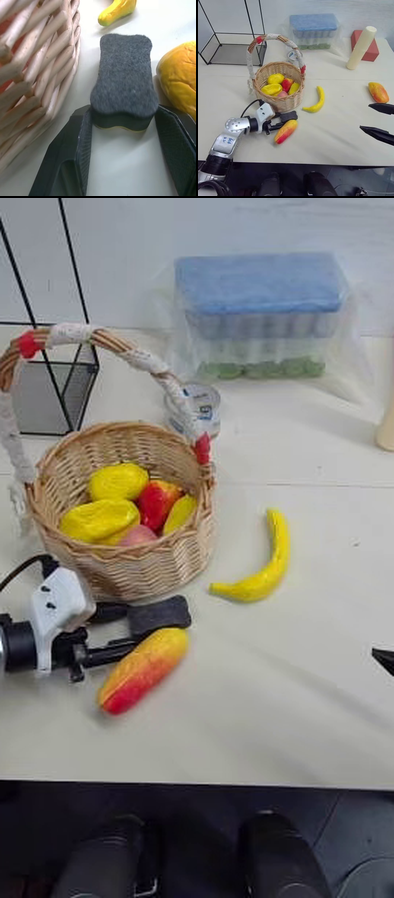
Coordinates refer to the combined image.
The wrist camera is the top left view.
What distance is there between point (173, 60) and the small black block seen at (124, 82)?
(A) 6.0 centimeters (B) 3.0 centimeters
B
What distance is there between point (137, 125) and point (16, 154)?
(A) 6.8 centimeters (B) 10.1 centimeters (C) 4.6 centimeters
A
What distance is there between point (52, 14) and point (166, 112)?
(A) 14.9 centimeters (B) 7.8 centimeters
B
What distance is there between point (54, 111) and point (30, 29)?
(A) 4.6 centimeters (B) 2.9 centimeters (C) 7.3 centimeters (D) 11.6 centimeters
A
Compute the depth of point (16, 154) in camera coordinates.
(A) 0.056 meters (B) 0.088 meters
B
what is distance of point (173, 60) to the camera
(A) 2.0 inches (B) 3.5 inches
B
